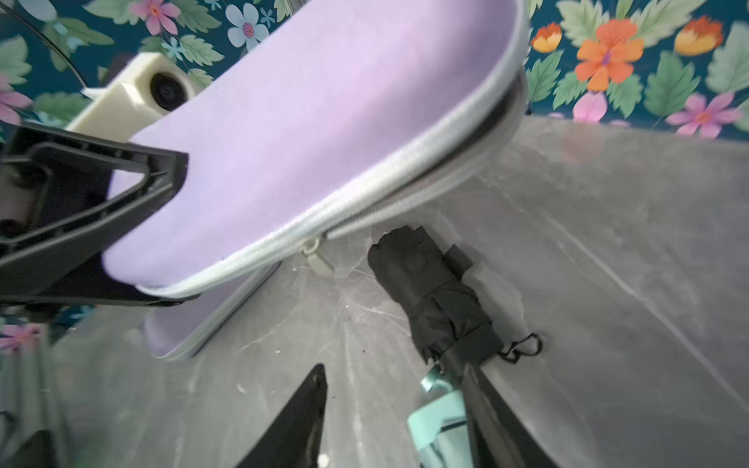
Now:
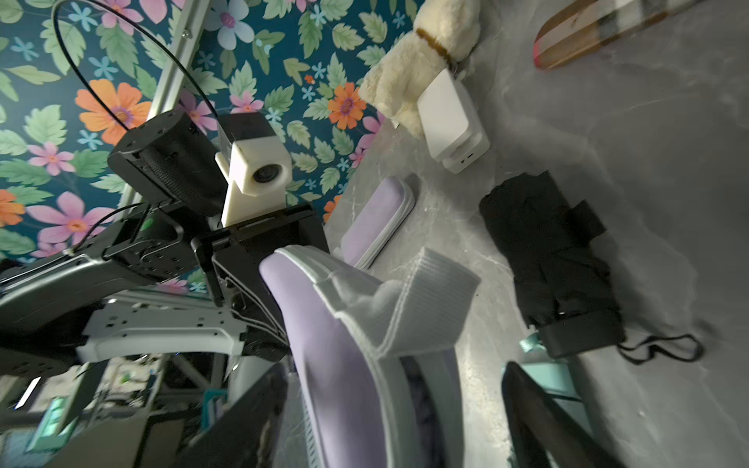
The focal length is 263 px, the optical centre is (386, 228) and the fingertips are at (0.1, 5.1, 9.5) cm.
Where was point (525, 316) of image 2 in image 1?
[423, 351]
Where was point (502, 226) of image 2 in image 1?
[395, 267]
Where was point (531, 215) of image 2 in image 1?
[417, 257]
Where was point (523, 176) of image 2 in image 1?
[406, 227]
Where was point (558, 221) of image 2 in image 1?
[437, 262]
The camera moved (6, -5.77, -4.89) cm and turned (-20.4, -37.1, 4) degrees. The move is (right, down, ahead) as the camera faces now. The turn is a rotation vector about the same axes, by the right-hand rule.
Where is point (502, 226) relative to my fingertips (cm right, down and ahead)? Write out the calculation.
Match in image 1: (395, 267)
Lens distortion: small
Corrected for the turn = (395, 267) rotated by (20.4, 37.1, -4) degrees = (603, 157)
Parallax in x = 603 - 502 = 101 px
Pixels from centre = 603 - 386 = 217 px
Depth = (focal length * move right - pixels from centre * move ahead) / parallax = (263 * 6 - 217 * (-4.89)) / 101 = (1578 - (-1061.13)) / 101 = 2639.13 / 101 = 26.1 cm
Right of the camera = (x - centre x) * depth / focal length = (502 - 386) * 26.1 / 263 = 11.5 cm
Down from the camera = (y - centre y) * depth / focal length = (226 - 228) * 26.1 / 263 = -0.2 cm
Offset = (right, down, depth) - fingertips = (11.5, -0.2, 26.1) - (0.1, 5.1, 9.5) = (11.4, -5.3, 16.6) cm
If I closed now, would that point be between the fingertips? no
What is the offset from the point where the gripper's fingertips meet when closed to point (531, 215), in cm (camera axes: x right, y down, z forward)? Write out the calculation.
Match in image 1: (417, 257)
Lens distortion: small
Corrected for the turn = (417, 257) rotated by (20.4, 37.1, -4) degrees = (645, 139)
Parallax in x = 645 - 531 = 114 px
Pixels from centre = 645 - 386 = 259 px
Depth = (focal length * move right - pixels from centre * move ahead) / parallax = (263 * 6 - 259 * (-4.89)) / 114 = (1578 - (-1266.51)) / 114 = 2844.51 / 114 = 25.0 cm
Right of the camera = (x - centre x) * depth / focal length = (531 - 386) * 25.0 / 263 = 13.8 cm
Down from the camera = (y - centre y) * depth / focal length = (215 - 228) * 25.0 / 263 = -1.2 cm
Offset = (right, down, depth) - fingertips = (13.8, -1.2, 25.0) - (0.1, 5.1, 9.5) = (13.7, -6.3, 15.5) cm
If I closed now, would that point be between the fingertips? no
